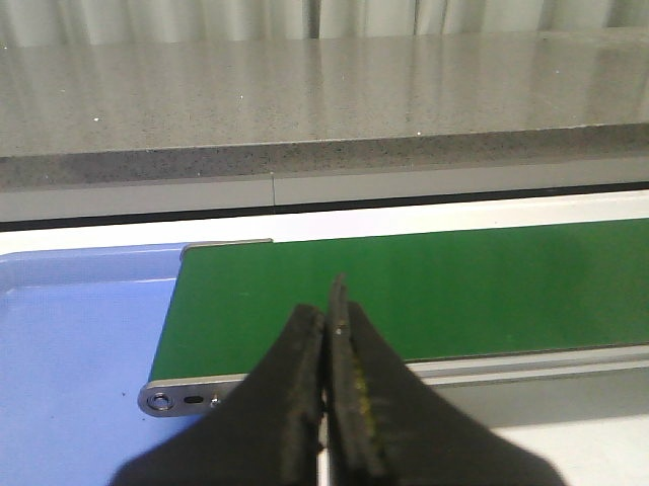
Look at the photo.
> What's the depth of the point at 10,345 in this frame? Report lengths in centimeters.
approximately 42.7 cm
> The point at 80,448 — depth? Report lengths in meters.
approximately 0.343 m
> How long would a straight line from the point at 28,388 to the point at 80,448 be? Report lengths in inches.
approximately 3.2 in
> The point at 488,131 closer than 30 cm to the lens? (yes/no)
no
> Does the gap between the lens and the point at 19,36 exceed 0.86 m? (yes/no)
yes
